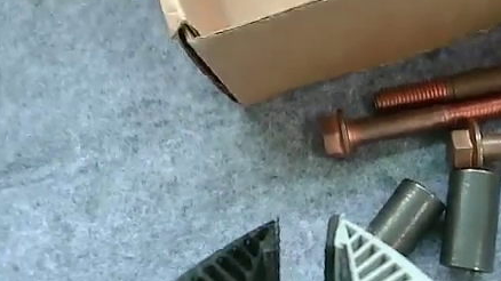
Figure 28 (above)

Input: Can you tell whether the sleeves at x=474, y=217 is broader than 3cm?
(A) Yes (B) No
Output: (B)
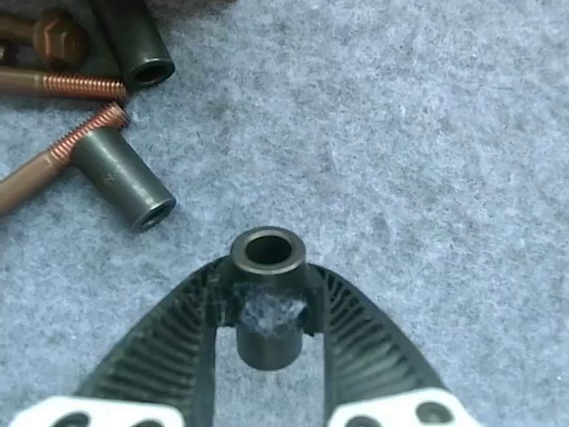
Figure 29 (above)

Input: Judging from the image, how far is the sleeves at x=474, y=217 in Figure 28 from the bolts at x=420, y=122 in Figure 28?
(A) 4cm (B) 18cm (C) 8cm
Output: (A)
